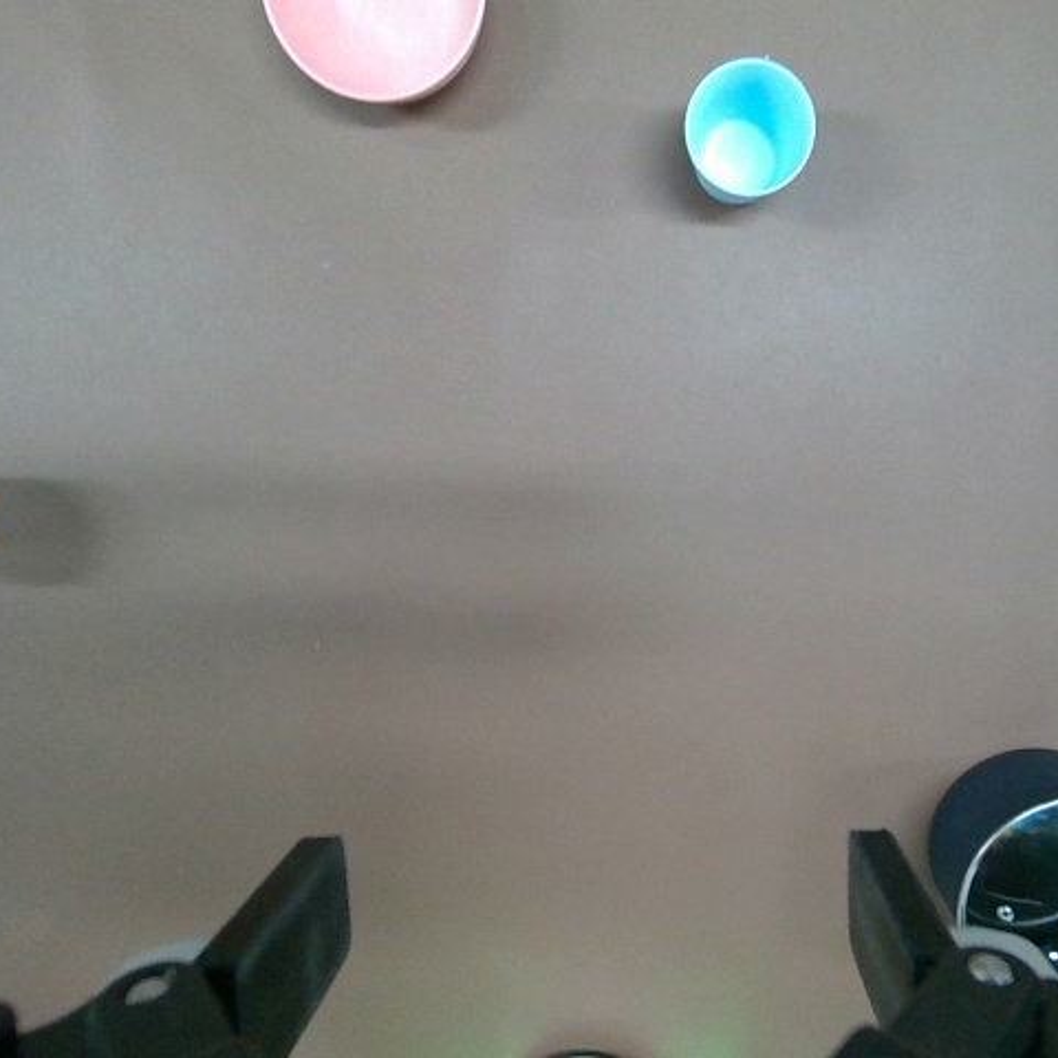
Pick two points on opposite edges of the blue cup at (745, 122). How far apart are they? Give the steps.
Actual span ≈ 8.3 cm
Edge pixels: (718, 67), (778, 187)
Span in the image = sqrt((778 - 718)^2 + (187 - 67)^2) = 134 px
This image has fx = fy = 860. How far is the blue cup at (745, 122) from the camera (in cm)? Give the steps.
Distance = focal length * actual span / span in the image = 860 * 8.3 / 134 = 53.3 cm
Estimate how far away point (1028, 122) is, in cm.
56.9
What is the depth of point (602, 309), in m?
0.596
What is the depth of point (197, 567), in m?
0.634
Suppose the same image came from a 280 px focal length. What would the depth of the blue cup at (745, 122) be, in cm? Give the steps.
Distance = focal length * actual span / span in the image = 280 * 8.3 / 134 = 17.3 cm
